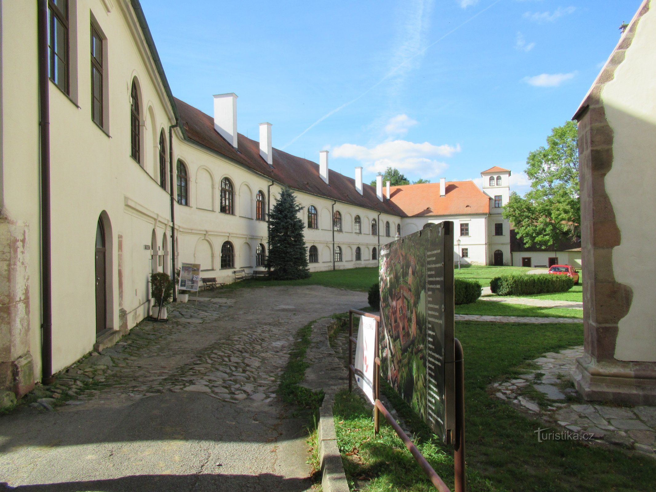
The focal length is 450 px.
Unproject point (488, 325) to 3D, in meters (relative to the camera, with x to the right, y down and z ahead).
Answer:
(4.09, 2.03, 11.40)

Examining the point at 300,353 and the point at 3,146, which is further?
the point at 300,353

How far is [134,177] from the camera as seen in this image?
10891 millimetres

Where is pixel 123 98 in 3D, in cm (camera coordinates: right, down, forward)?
(-461, -334, 1009)

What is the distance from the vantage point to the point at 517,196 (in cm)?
4484

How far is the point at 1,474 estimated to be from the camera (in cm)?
341

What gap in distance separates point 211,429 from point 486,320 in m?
9.69

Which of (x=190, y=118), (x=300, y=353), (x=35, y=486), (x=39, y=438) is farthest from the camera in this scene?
(x=190, y=118)

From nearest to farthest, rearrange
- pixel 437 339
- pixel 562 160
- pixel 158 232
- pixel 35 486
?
pixel 437 339
pixel 35 486
pixel 158 232
pixel 562 160

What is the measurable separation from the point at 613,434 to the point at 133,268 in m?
9.74

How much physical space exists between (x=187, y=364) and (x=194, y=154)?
51.9ft

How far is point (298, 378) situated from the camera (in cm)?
641

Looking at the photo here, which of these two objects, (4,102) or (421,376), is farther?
(4,102)

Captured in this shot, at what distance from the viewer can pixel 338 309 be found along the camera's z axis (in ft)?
49.5

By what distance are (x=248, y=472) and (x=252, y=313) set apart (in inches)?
396

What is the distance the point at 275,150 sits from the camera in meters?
37.2

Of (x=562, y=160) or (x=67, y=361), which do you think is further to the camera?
(x=562, y=160)

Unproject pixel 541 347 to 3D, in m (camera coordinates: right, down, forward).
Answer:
(4.02, 1.91, 8.44)

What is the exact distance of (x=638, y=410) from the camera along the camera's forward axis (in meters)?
4.85

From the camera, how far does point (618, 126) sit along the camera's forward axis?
536 cm

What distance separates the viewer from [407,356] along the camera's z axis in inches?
122

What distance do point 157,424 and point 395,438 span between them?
7.78 ft

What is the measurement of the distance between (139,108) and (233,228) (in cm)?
1303
